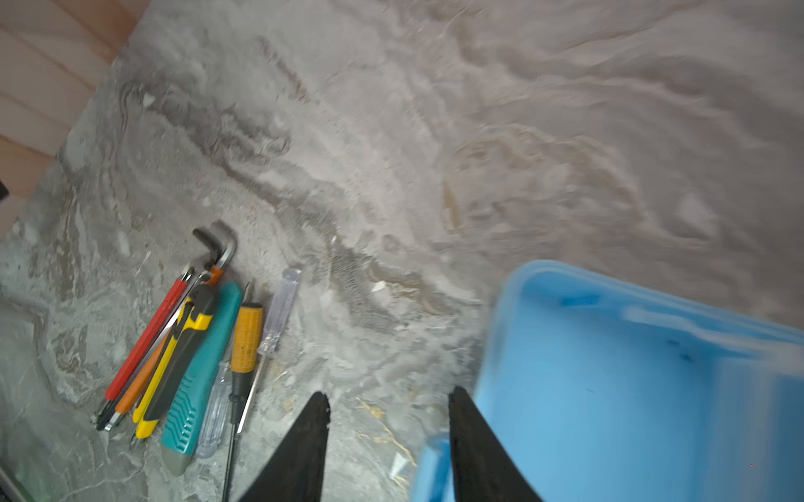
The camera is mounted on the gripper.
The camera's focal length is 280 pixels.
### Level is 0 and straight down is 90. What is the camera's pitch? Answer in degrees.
76

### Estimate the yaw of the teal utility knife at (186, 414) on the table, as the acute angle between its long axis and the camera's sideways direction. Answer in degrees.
78

